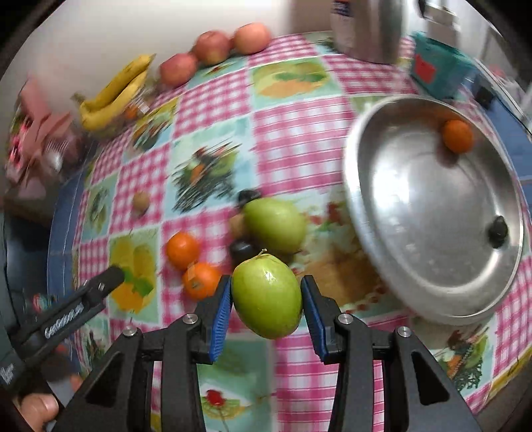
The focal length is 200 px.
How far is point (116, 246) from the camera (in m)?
0.240
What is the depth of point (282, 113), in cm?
21.6
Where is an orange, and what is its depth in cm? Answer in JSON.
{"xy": [202, 276], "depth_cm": 16.0}
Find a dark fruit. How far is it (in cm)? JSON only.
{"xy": [246, 195], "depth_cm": 17.4}
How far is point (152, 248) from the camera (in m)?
0.218
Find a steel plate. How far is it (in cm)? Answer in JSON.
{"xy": [424, 206], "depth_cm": 15.1}
